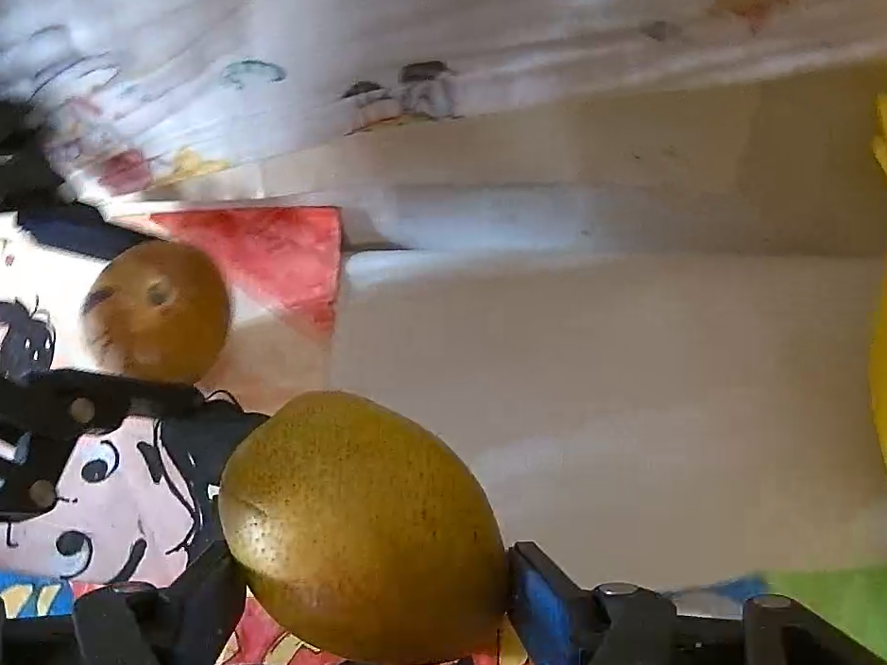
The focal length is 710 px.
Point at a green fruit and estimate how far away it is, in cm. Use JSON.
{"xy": [365, 537], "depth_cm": 11.7}
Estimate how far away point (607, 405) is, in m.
0.224
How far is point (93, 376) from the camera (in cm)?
18.0
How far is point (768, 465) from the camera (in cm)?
20.0
